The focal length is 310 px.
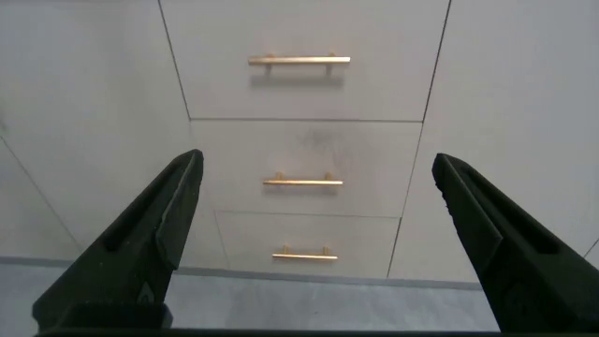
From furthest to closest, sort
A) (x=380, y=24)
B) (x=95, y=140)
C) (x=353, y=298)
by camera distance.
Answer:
(x=353, y=298) → (x=95, y=140) → (x=380, y=24)

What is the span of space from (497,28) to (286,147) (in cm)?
31.4

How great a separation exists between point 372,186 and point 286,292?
0.41 m

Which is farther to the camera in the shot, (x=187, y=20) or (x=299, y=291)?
(x=299, y=291)

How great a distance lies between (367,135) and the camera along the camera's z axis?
0.46m

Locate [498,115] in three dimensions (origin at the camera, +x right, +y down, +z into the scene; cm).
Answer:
(27.9, -7.4, 42.1)

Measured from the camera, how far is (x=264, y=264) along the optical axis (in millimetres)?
690

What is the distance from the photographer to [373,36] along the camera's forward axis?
1.224ft

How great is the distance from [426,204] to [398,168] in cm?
10.0

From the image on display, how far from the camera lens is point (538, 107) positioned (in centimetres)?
40.8

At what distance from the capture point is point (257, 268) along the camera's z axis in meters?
0.70

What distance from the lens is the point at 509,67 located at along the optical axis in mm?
380

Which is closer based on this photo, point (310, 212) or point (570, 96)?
point (570, 96)

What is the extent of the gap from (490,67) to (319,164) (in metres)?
0.27

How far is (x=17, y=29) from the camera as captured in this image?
0.41m

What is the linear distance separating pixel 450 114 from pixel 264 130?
0.27 m

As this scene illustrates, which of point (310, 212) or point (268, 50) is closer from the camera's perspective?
point (268, 50)

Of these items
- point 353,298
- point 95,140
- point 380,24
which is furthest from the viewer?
point 353,298

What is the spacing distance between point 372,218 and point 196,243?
1.269ft

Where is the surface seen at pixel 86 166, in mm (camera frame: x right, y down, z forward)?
(-387, -4, 554)

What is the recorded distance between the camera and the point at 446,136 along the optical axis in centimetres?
44.8

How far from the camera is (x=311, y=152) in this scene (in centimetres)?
48.8

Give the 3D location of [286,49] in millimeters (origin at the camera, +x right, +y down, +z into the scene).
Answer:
(-15, -154, 393)
